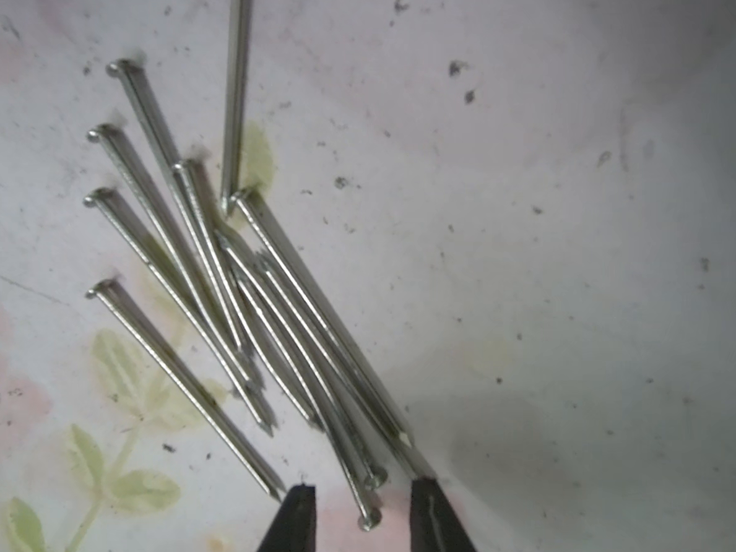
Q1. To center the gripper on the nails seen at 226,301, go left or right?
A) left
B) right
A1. A

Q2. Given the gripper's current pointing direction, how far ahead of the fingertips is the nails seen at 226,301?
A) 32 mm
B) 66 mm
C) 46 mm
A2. A

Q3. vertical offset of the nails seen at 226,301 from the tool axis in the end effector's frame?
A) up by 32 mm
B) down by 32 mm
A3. A

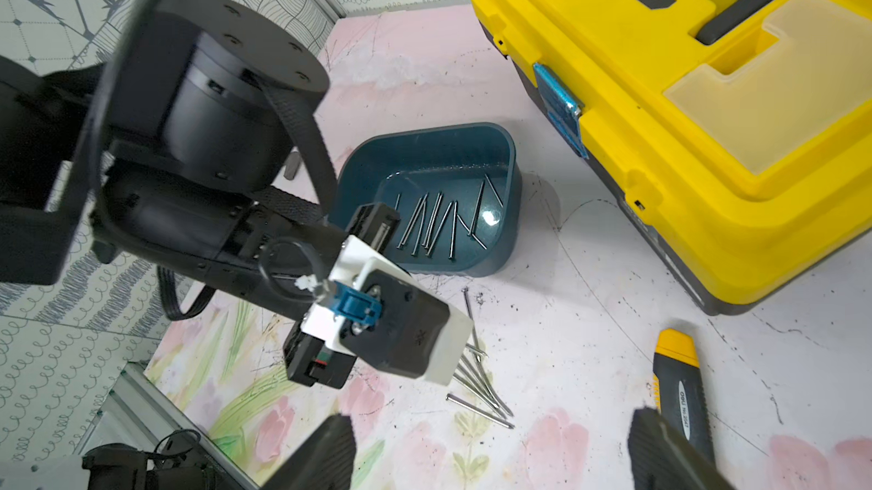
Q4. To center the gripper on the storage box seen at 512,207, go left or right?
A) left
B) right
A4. B

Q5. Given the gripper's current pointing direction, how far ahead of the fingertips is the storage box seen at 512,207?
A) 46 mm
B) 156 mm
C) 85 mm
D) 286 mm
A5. D

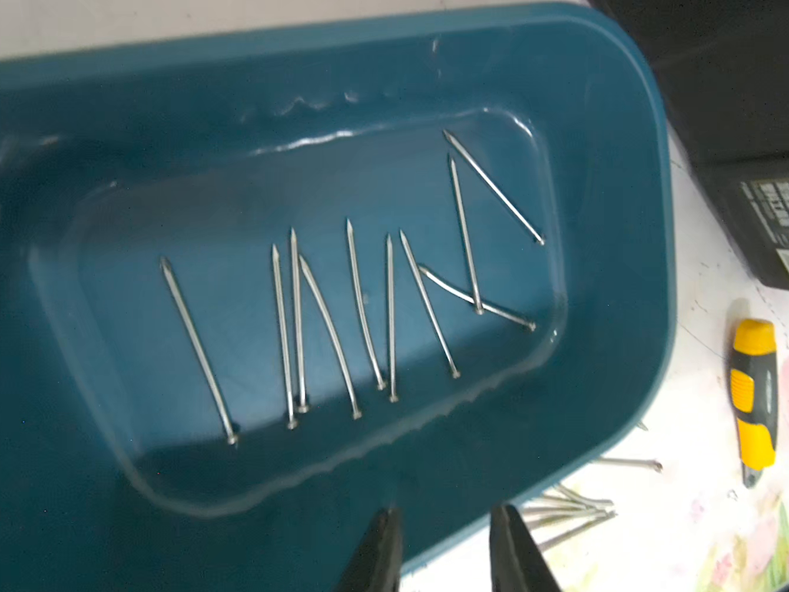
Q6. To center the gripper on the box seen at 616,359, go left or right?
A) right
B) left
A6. A

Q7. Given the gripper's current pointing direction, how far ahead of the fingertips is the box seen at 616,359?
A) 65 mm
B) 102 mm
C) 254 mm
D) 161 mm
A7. B

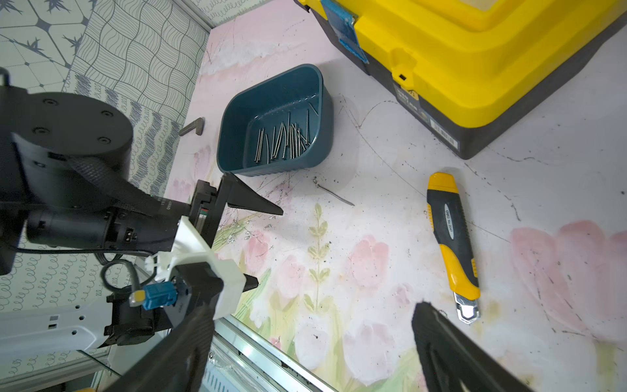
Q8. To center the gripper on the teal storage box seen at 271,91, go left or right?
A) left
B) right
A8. A

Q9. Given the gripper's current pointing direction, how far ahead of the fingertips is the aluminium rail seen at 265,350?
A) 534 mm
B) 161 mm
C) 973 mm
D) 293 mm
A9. B

